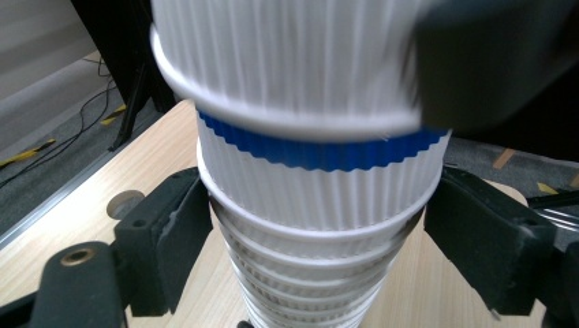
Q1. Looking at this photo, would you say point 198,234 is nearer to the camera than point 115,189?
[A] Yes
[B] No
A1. [A] Yes

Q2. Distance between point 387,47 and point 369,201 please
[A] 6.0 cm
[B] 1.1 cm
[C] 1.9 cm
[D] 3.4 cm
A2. [D] 3.4 cm

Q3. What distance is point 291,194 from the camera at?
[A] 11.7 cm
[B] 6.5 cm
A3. [B] 6.5 cm

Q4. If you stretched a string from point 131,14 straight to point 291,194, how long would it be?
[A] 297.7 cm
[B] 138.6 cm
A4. [B] 138.6 cm

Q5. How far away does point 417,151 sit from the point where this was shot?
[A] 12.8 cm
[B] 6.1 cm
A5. [B] 6.1 cm

